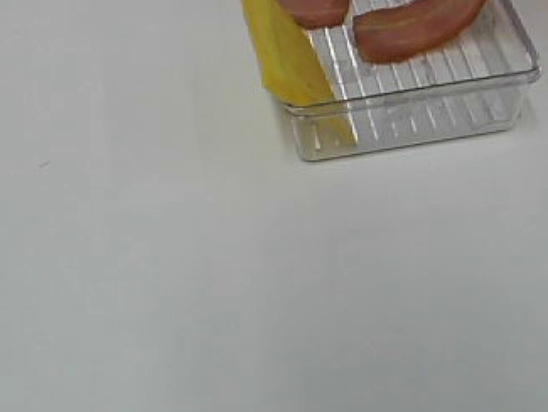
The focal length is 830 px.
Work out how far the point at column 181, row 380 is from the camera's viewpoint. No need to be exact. 39 cm, roughly.
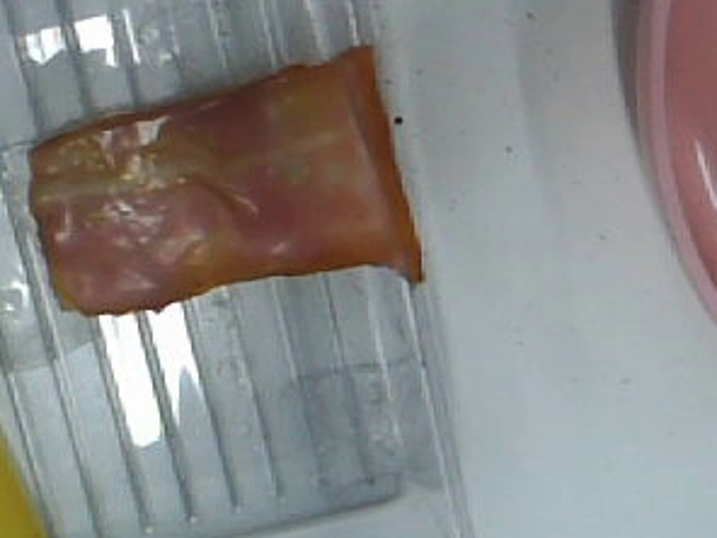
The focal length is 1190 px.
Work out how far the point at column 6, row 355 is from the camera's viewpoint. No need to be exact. 27 cm, roughly.
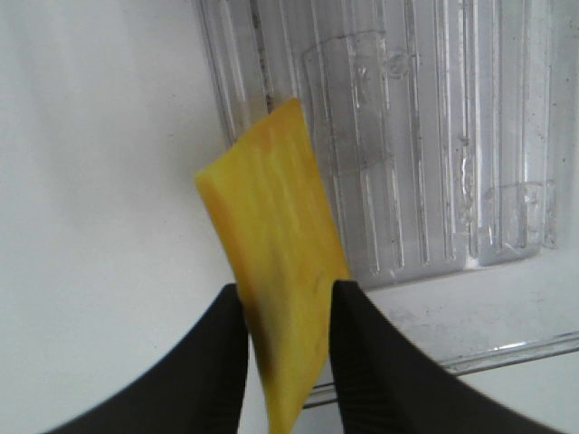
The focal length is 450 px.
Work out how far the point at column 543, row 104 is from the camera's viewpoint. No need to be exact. 18 cm, roughly.
